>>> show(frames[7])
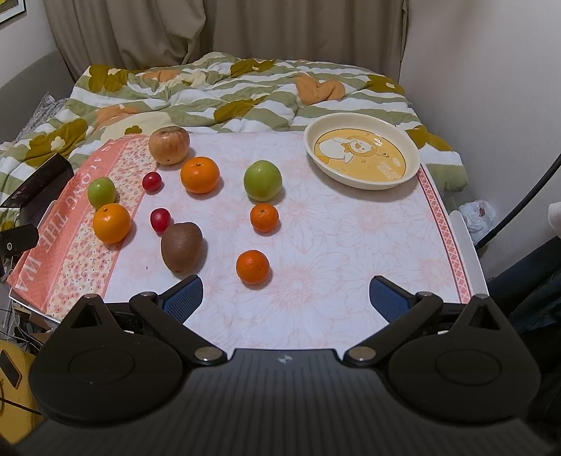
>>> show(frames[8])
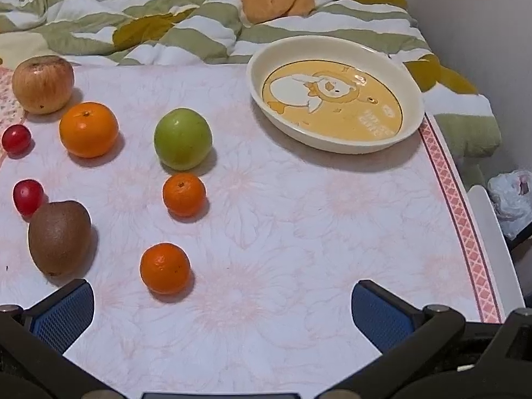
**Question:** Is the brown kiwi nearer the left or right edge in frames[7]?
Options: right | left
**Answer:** left

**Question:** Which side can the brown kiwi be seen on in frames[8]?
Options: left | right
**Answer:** left

